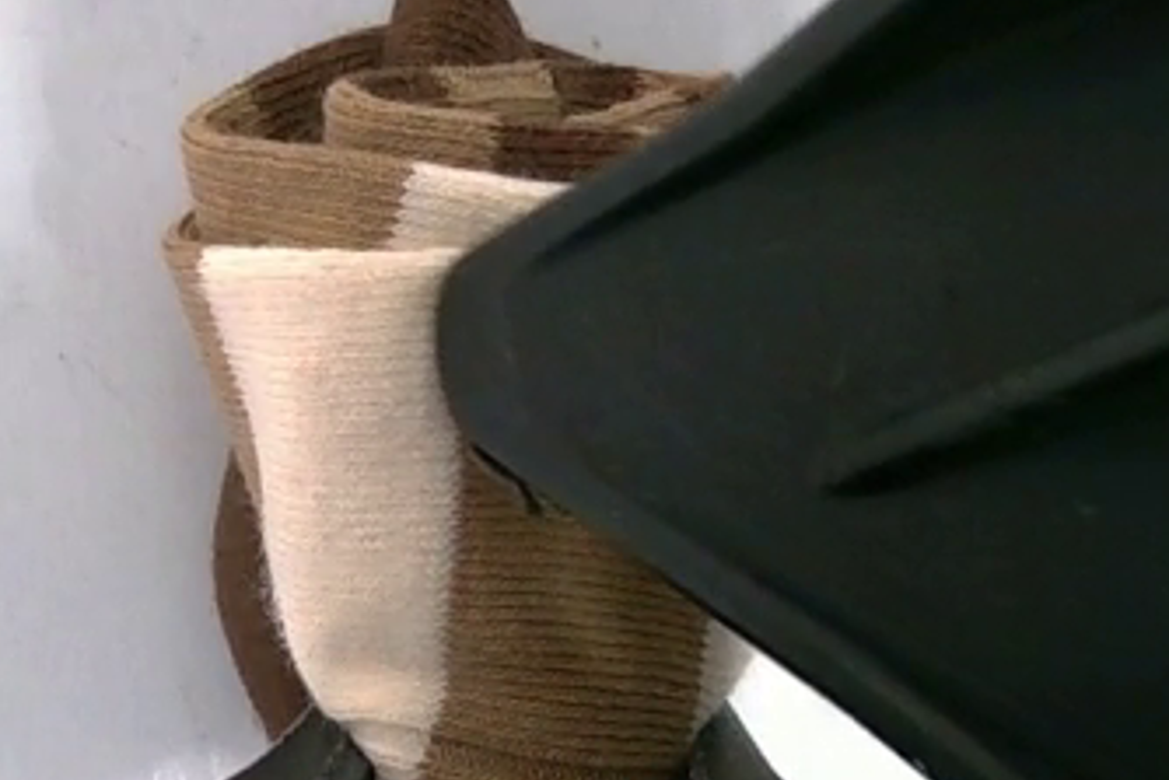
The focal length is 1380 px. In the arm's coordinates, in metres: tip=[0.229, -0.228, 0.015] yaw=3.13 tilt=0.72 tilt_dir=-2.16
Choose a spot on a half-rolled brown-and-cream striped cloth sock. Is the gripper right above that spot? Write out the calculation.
Half-rolled brown-and-cream striped cloth sock: pixel (519, 676)
Going straight down, the gripper lands at: (505, 654)
Error right in the picture ≈ -0.018 m
Error up in the picture ≈ 0.020 m
Picture right, in the arm's axes = (cos(yaw), sin(yaw)) = (cos(3.13), sin(3.13)) = (-1.000, 0.012)
Picture up, in the arm's axes = (-sin(yaw), cos(yaw)) = (-0.012, -1.000)
Move = error right × picture right + error up × picture up = -0.018 × (-1.000, 0.012) + 0.020 × (-0.012, -1.000) = (0.018, -0.020) m
Target = tip + move = (0.229, -0.228) + (0.018, -0.020) = (0.247, -0.248) m
Length of the move = √(0.018² + (-0.020)²) = 0.027 m
Lined up (within 0.02 m)? 0.027 ≥ 0.02, so no
